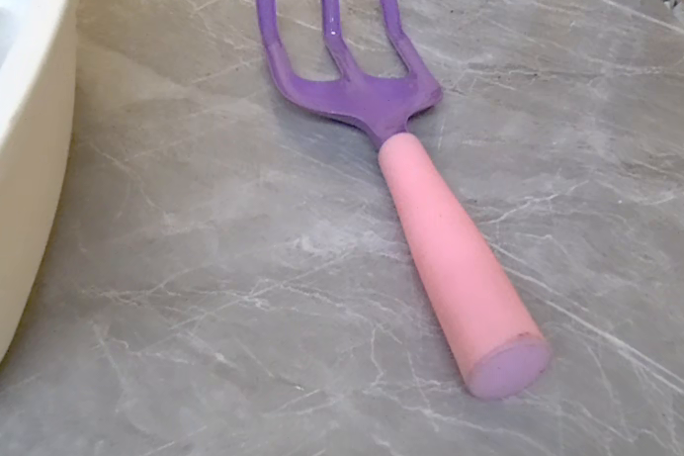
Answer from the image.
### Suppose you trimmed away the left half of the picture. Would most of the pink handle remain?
yes

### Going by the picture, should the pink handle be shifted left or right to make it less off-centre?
left

